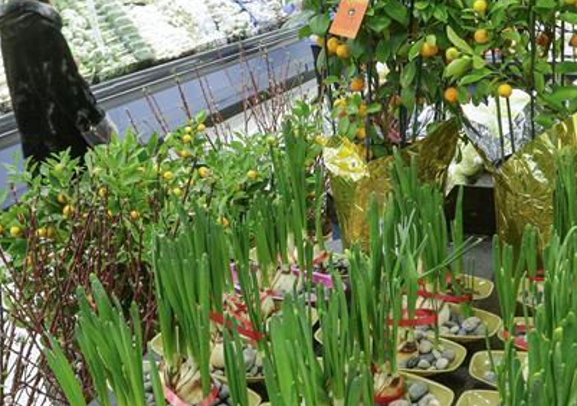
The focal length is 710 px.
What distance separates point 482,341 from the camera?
1.30 metres

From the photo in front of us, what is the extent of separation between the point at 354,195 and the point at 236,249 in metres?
0.38

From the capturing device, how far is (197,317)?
1.11m

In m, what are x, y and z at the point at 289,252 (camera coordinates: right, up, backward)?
(0.00, -0.10, -1.47)

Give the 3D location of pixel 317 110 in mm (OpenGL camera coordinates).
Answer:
(73, 232, -1762)

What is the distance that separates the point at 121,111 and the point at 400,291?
11.9 ft

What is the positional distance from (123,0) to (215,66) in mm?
977

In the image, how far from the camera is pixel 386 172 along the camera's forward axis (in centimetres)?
158

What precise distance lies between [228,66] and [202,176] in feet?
12.5

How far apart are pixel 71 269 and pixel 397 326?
0.61 metres

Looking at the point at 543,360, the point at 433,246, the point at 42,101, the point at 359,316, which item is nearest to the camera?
the point at 543,360

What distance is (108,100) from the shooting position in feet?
14.2

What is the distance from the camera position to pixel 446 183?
1.73 metres

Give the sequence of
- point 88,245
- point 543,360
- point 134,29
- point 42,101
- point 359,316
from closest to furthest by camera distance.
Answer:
point 543,360 < point 359,316 < point 88,245 < point 42,101 < point 134,29

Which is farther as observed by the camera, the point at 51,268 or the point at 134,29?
the point at 134,29

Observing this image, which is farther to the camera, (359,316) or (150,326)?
(150,326)

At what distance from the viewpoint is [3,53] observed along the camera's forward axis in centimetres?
292

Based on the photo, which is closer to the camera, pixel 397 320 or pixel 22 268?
pixel 397 320

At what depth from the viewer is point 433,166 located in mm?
1597

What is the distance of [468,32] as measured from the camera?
1.40 meters

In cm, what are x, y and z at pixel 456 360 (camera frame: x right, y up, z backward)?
(29, -27, -121)

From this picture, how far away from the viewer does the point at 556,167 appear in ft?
4.44

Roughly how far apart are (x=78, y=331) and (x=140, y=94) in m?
3.59
